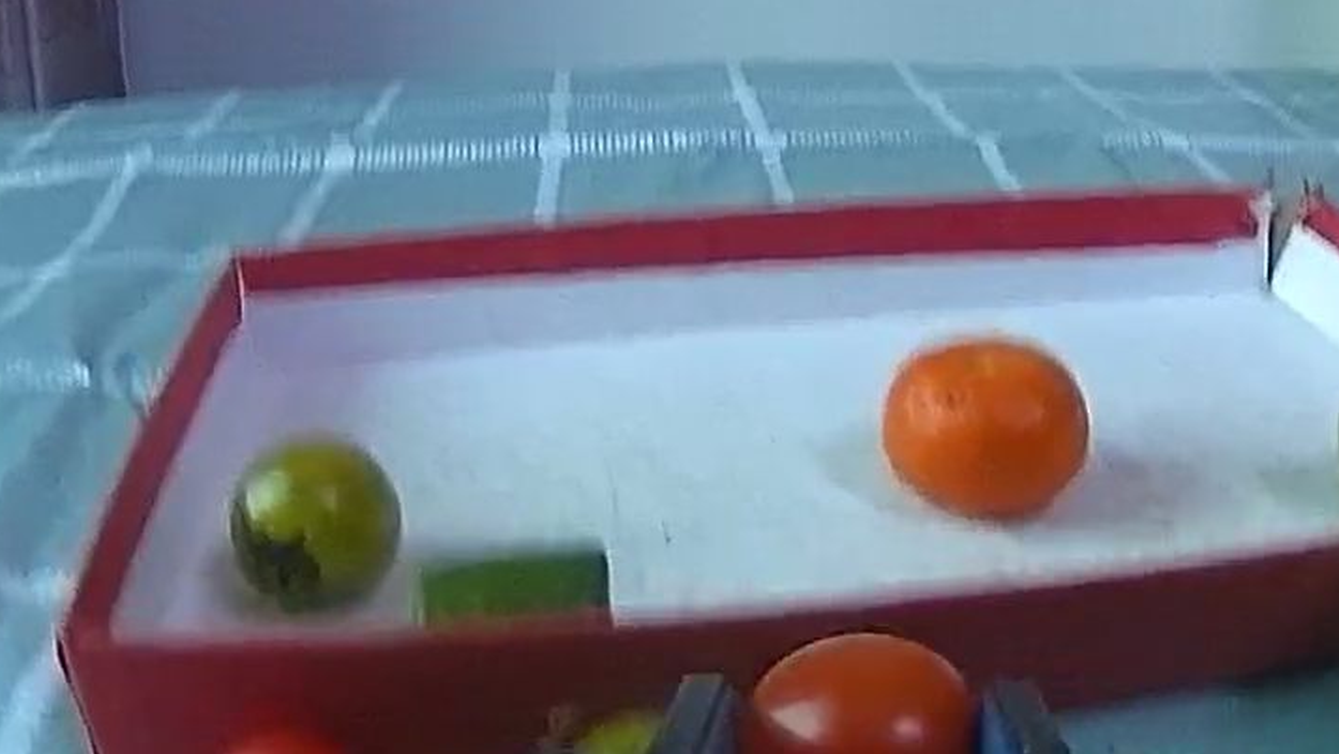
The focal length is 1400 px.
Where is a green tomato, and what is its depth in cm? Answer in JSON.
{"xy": [315, 520], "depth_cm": 24.9}
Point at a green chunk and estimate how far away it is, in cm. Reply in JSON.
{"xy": [516, 586], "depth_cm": 22.0}
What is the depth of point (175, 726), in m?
0.20
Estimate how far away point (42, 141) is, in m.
0.60
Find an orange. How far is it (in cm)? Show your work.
Position in the image: (985, 426)
Opposite edges: (880, 429), (1090, 429)
Size in pixels = 1090 - 880 = 210 px
Physical size ≈ 4.5 cm
Distance = focal length × physical size / size in pixels = 1400 × 4.5 / 210 = 30.0 cm
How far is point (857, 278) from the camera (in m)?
0.40
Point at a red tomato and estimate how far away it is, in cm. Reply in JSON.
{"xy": [859, 741], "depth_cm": 14.0}
